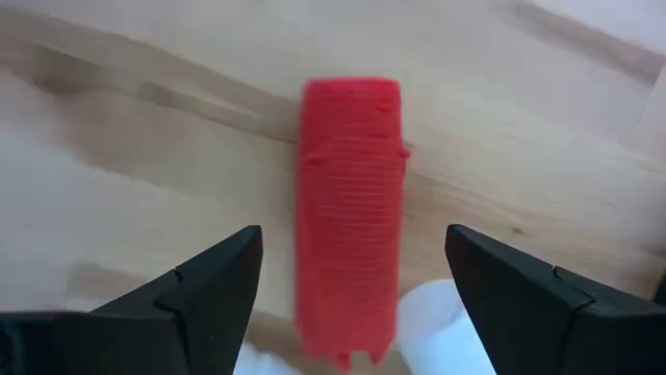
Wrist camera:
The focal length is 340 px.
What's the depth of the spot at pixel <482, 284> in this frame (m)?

The depth is 0.087 m.

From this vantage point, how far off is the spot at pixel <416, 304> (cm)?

Maybe 16.7 cm.

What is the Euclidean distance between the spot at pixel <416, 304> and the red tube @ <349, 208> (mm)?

Approximately 73 mm.

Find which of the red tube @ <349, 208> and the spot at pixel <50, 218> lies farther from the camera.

The more distant is the spot at pixel <50, 218>.

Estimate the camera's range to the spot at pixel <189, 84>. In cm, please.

It's about 14.9 cm away.

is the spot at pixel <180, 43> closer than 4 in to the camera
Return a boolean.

False

